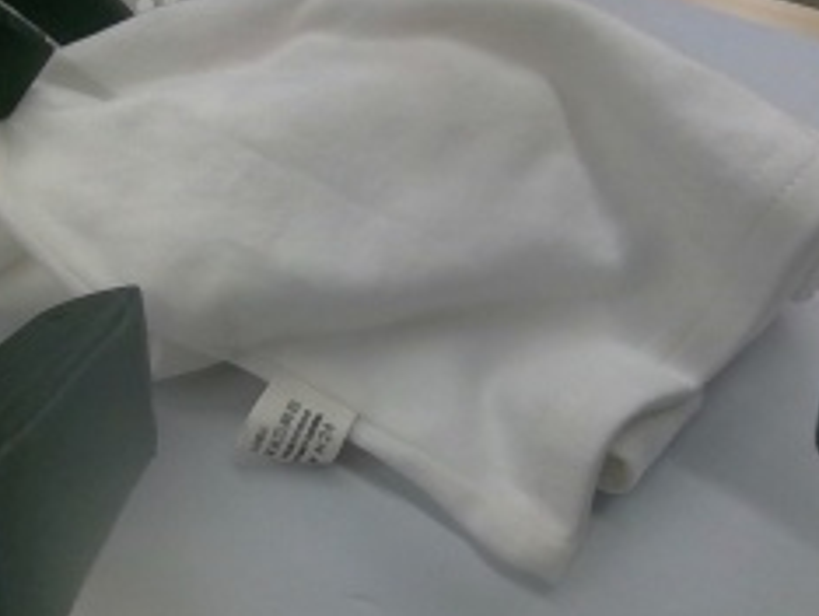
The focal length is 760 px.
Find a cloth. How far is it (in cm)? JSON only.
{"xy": [376, 201], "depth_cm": 18.3}
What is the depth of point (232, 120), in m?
0.186
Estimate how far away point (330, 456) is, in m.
0.181
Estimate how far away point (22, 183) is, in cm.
17.7
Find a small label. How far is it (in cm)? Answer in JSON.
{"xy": [299, 425], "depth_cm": 18.1}
